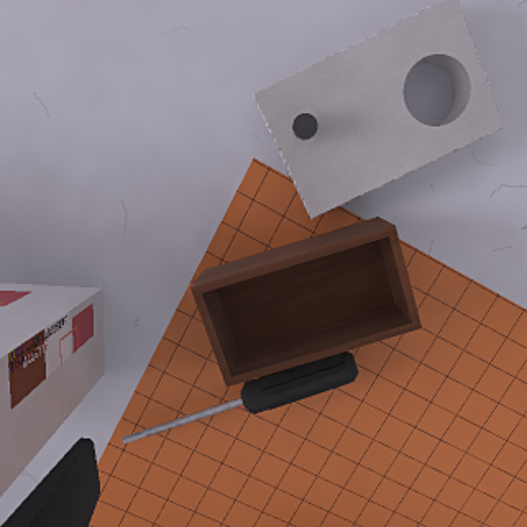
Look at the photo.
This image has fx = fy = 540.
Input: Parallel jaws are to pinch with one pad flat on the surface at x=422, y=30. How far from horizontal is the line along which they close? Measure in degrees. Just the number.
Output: 90
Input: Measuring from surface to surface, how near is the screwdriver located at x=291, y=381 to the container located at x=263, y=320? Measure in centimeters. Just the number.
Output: 0.9
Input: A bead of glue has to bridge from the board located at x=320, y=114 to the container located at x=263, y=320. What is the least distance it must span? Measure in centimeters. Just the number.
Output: 0.9
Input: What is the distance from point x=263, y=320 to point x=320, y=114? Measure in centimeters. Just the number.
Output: 9.0
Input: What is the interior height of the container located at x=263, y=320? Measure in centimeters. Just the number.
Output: 3.2
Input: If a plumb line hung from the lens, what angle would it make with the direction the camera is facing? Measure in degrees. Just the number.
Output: 10
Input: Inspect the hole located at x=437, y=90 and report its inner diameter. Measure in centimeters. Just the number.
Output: 2.6
